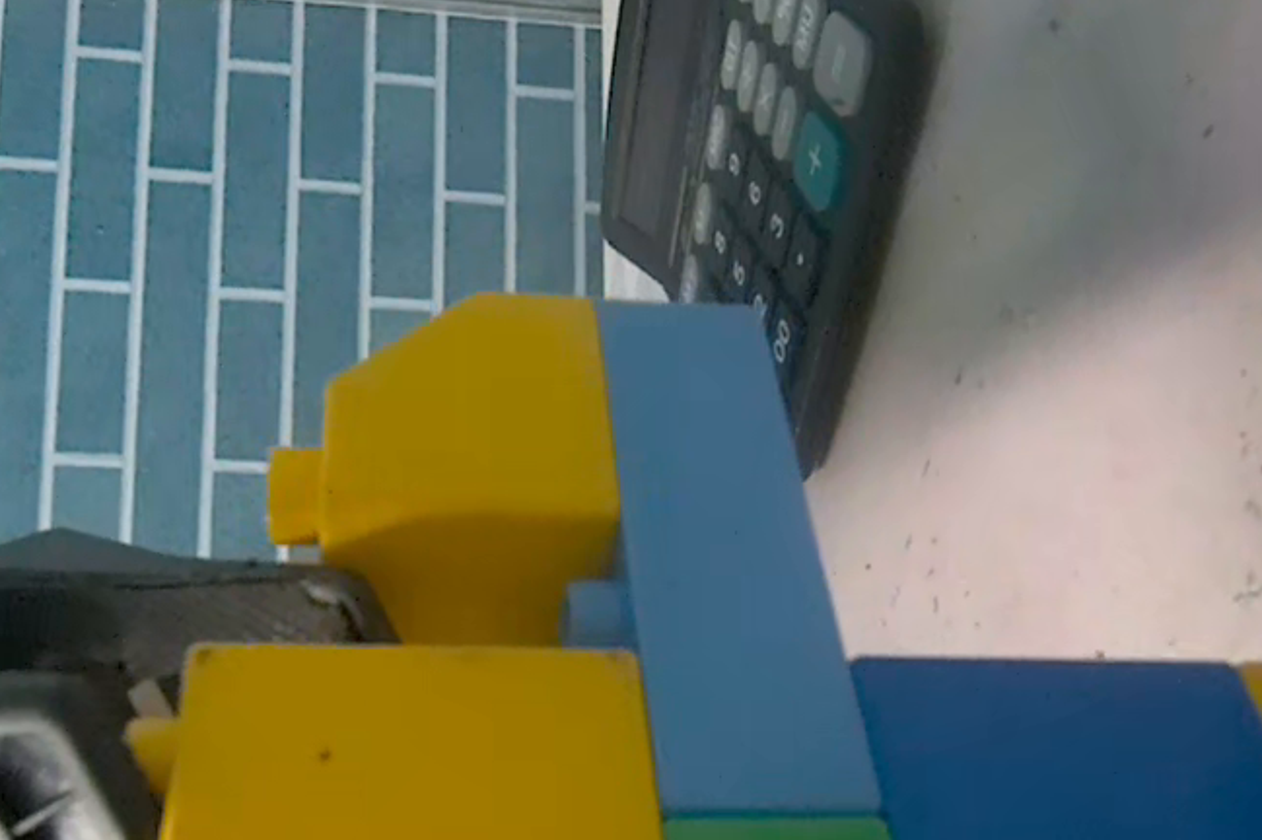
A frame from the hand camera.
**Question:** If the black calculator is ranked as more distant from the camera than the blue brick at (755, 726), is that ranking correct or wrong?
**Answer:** correct

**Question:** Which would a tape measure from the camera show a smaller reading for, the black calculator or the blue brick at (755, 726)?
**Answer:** the blue brick

